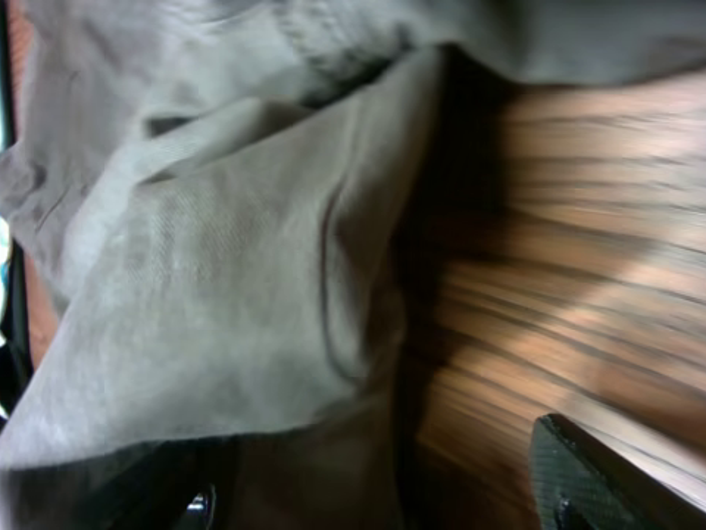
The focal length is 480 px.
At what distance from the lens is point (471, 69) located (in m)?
0.12

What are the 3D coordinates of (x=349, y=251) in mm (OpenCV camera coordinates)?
(-1, -3, 99)

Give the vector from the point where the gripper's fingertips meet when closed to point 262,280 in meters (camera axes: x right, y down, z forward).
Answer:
(-0.025, -0.031, 0.009)

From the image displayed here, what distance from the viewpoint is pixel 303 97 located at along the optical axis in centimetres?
14.1

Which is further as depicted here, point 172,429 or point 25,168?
point 25,168

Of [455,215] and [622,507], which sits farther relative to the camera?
[455,215]

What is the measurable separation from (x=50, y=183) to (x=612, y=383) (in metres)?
0.35

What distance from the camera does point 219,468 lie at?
0.295 feet

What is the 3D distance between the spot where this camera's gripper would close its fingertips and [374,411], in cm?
4.6

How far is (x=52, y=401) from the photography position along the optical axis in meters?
0.12

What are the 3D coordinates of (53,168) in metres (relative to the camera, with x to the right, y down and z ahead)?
(-0.193, -0.063, 0.319)

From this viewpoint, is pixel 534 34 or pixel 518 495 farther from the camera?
pixel 518 495

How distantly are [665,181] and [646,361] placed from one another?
3.7 cm

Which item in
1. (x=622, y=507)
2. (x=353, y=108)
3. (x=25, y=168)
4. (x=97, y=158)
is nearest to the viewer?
(x=622, y=507)

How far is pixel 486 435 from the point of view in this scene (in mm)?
126

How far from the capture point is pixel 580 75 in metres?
0.10

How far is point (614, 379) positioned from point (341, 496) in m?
0.09

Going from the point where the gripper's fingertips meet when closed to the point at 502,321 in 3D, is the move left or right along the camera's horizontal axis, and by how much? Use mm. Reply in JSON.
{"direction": "right", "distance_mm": 32}

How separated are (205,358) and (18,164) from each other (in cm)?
32.0

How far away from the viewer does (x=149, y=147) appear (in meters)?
0.18

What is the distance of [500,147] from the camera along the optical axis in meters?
0.11

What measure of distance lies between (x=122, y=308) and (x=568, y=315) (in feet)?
0.34

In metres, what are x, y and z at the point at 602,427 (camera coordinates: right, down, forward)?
(0.056, 0.037, 0.104)

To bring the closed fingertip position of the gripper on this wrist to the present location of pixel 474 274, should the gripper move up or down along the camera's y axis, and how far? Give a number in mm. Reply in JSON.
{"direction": "up", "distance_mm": 32}

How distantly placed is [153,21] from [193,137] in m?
0.09

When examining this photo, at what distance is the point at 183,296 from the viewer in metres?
0.11

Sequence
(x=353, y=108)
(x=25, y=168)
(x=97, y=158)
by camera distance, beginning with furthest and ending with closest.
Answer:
(x=25, y=168) > (x=97, y=158) > (x=353, y=108)
